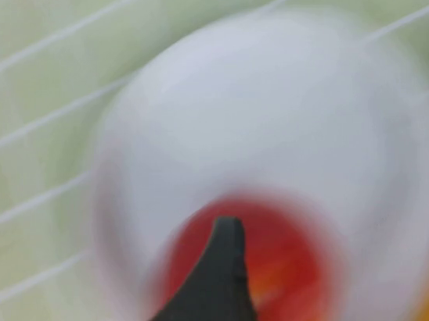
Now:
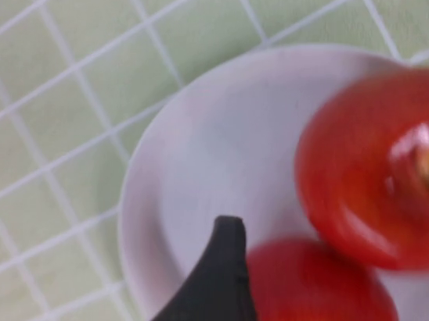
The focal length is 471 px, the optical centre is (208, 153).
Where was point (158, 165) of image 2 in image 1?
[111, 139]
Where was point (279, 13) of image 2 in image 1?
[229, 9]
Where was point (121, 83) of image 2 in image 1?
[80, 65]
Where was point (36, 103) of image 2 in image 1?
out of view
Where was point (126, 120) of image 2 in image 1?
[82, 100]
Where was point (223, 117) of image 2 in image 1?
[175, 97]
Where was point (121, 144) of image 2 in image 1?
[75, 122]
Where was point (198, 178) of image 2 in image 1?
[148, 154]
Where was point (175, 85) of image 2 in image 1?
[132, 68]
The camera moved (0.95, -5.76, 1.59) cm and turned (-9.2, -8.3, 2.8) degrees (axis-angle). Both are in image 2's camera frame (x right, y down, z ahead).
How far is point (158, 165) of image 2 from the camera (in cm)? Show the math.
Match in image 1: (111, 139)
Lens distortion: small
Corrected for the turn = (111, 139) rotated by (9.2, 8.3, -2.8) degrees = (177, 66)
Parallax in y = 66 - 165 = -99 px
Pixels from centre = 66 - 153 = -87 px
Depth = (focal length * move down - pixels from centre * move ahead) / parallax = (471 * (-5.76) - (-87) * 1.59) / (-99) = (-2712.96 - (-138.33)) / (-99) = -2574.63 / (-99) = 26.0 cm
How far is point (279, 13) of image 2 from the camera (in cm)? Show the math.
Match in image 1: (229, 9)
Lens distortion: small
Corrected for the turn = (229, 9) rotated by (9.2, 8.3, -2.8) degrees = (292, -85)
Parallax in y = -85 - 13 = -98 px
Pixels from centre = -85 - 153 = -238 px
Depth = (focal length * move down - pixels from centre * move ahead) / parallax = (471 * (-5.76) - (-238) * 1.59) / (-98) = (-2712.96 - (-378.42)) / (-98) = -2334.54 / (-98) = 23.8 cm
